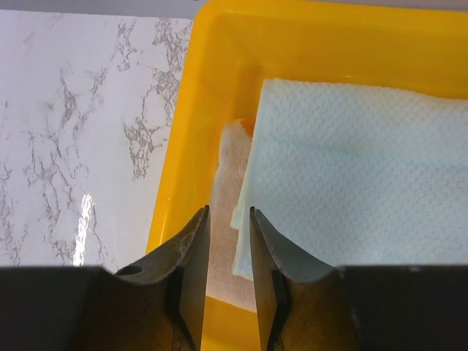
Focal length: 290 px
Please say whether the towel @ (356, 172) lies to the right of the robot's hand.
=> Yep
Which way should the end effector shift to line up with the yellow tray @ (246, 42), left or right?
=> Right
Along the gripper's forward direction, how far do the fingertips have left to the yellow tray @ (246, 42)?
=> About 10.7cm
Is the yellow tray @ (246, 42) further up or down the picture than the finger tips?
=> Up
